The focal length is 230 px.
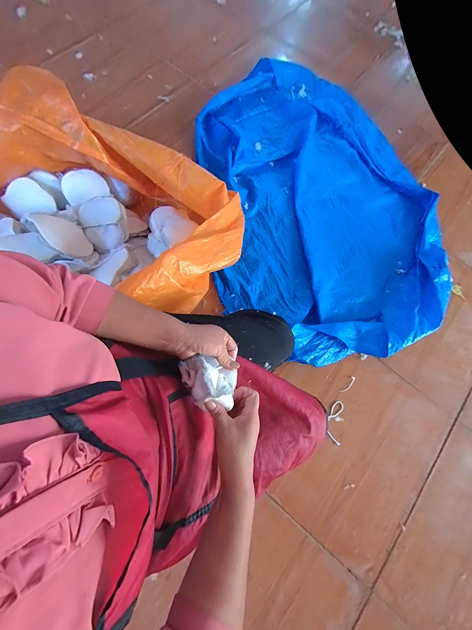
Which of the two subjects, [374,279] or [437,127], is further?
[437,127]

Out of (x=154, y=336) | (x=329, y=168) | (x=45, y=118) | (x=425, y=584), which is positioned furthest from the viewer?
(x=329, y=168)

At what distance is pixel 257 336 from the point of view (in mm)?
511

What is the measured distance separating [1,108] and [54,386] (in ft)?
2.63

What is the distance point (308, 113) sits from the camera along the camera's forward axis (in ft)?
3.69

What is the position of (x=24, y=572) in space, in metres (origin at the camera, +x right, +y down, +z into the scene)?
(-0.122, 0.148, 0.132)

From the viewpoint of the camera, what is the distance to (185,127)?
119.5 cm

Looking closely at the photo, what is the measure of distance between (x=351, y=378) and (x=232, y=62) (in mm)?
1706

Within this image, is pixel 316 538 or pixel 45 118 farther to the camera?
pixel 316 538

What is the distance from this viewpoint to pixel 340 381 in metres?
0.84

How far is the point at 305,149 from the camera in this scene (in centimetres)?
108.4

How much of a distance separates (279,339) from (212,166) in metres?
0.91

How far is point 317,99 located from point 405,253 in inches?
35.78

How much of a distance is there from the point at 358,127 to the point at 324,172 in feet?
1.07

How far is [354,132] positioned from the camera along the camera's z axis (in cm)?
112.7

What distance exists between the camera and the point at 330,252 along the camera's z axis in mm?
980

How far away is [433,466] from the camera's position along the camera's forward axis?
794 mm

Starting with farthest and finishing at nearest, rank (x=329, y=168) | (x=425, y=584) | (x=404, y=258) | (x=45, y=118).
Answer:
(x=329, y=168), (x=404, y=258), (x=425, y=584), (x=45, y=118)

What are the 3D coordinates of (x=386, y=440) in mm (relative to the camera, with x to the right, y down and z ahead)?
(510, 429, 804)

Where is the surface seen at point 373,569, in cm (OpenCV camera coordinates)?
(40.4, 75.5, 69.8)

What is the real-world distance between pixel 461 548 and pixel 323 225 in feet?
3.83

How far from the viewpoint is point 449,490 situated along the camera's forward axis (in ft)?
2.51

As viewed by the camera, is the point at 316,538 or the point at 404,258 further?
the point at 404,258
